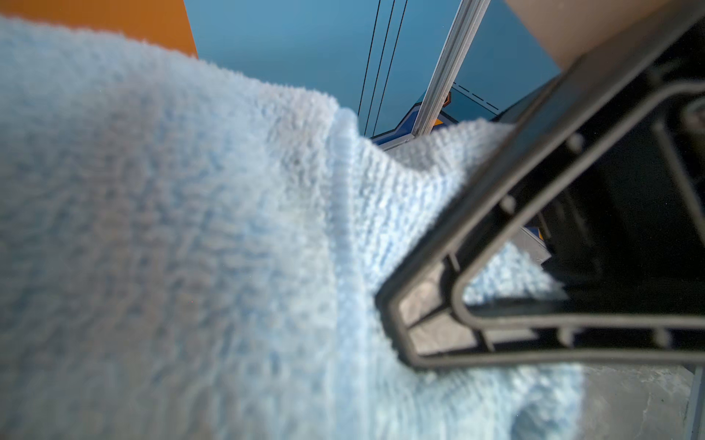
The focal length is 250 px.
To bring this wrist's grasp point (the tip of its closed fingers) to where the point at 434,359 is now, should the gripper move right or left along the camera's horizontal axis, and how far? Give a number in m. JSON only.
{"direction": "right", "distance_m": 0.017}

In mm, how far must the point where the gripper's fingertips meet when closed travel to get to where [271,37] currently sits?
430

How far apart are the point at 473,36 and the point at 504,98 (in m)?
0.16

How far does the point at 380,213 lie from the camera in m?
0.05

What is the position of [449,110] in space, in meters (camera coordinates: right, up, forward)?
(0.307, 0.289, 0.723)

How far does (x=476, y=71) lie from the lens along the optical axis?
0.63 metres

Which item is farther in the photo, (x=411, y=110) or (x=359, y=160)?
(x=411, y=110)

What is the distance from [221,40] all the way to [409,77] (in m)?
0.45

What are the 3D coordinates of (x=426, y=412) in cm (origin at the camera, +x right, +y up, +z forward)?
(1.5, -3.4, 4.6)

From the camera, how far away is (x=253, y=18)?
1.134 ft

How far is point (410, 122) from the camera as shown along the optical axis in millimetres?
769

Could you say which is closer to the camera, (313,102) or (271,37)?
(313,102)

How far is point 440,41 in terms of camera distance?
24.03 inches

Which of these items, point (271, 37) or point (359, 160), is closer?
point (359, 160)

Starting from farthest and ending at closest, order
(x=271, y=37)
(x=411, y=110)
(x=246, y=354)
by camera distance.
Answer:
(x=411, y=110) > (x=271, y=37) > (x=246, y=354)

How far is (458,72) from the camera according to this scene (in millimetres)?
663

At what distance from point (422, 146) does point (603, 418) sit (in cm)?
58.2

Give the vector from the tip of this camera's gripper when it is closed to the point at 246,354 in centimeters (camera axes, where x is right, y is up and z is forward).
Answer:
(-1.4, 3.2, -6.1)

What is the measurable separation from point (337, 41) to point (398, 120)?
0.33m

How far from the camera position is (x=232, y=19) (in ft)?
1.09

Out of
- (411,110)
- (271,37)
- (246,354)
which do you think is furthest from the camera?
(411,110)

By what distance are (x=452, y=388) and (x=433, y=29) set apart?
0.70 meters

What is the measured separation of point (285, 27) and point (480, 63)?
49.6 centimetres

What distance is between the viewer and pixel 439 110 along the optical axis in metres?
0.74

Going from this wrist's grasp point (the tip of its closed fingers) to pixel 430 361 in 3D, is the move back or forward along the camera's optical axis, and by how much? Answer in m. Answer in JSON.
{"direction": "back", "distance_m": 0.048}

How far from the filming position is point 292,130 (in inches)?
1.96

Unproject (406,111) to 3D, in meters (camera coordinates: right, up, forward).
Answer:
(0.179, 0.285, 0.716)
